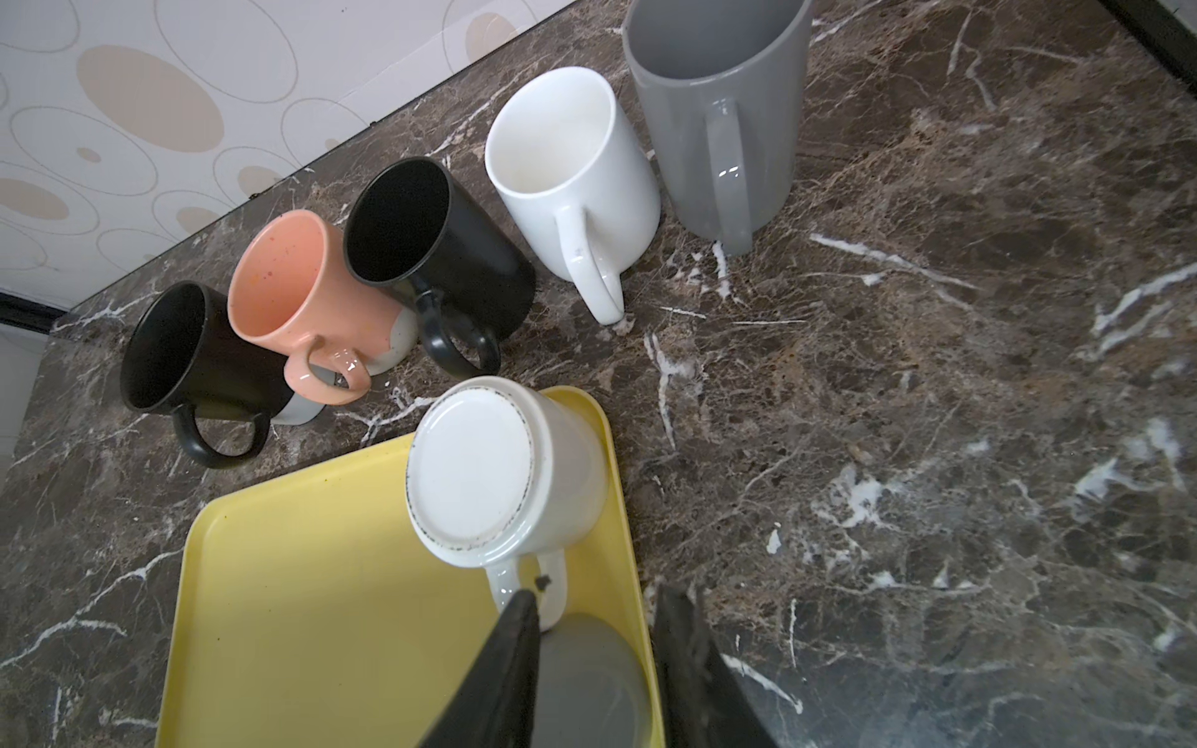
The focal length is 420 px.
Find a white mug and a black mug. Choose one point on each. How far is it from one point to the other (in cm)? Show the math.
White mug: at (550, 193), depth ≈ 21.8 cm
Black mug: at (405, 240), depth ≈ 28.6 cm
Offset across the image ≈ 10.7 cm
Depth offset = 28.6 - 21.8 = 6.8 cm
Distance = √(offset across the image² + depth offset²) = √(10.7² + 6.8²) = 12.7 cm
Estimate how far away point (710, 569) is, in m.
0.222
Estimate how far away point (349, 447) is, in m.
0.337
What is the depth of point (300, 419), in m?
0.353
